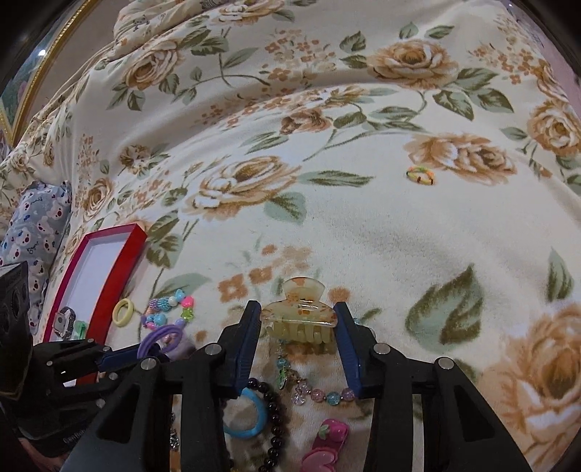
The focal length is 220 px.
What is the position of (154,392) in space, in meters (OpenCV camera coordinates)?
(-0.046, 0.047, 0.051)

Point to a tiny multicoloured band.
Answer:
[420,175]

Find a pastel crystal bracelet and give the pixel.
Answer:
(320, 393)

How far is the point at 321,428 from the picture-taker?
3.62 inches

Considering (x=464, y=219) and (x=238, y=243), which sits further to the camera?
(x=238, y=243)

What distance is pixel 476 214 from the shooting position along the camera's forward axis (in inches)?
5.63

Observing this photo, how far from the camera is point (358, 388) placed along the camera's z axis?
0.064 meters

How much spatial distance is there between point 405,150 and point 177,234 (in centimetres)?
29.1

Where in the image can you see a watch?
(63, 321)

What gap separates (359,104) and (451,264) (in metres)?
0.312

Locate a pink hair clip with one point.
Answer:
[326,446]

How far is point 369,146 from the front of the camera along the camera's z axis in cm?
23.9

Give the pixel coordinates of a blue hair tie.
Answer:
(247, 417)

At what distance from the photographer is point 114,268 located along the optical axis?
210mm

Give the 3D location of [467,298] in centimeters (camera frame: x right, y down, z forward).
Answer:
(11.2, 3.2, 11.1)

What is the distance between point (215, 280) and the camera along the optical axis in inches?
7.29

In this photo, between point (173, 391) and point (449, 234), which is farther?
point (449, 234)

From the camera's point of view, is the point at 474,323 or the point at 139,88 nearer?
the point at 474,323

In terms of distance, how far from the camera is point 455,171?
0.180 m

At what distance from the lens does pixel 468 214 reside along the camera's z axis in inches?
5.75

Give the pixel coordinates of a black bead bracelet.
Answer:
(275, 428)

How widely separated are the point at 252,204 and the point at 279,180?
0.041m
